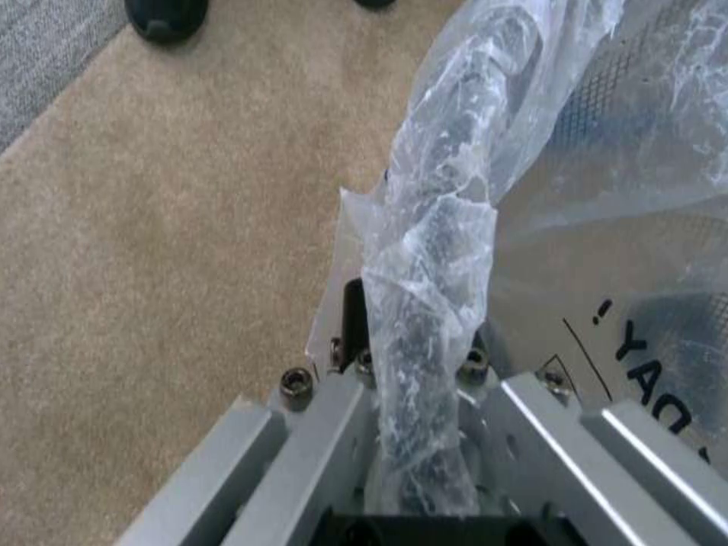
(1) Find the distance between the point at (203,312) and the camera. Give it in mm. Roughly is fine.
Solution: 363
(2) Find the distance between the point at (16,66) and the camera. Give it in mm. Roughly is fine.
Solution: 420
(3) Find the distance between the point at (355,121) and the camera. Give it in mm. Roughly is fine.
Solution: 489
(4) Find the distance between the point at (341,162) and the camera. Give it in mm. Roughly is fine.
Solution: 461
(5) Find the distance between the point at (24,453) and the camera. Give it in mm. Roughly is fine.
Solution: 295
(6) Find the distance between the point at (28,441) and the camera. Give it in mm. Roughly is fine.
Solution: 298
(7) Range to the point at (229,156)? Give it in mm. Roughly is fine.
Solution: 431
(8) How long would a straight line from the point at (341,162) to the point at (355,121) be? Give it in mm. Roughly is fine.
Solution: 57
